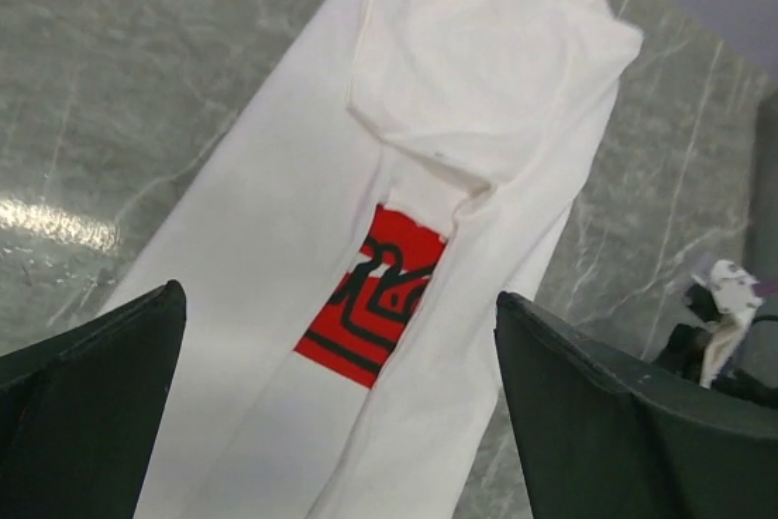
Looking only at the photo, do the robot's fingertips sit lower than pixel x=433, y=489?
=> no
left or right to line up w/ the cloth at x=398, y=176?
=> right
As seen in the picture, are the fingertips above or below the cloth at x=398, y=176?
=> below
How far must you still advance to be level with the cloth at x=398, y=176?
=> 20.8 cm
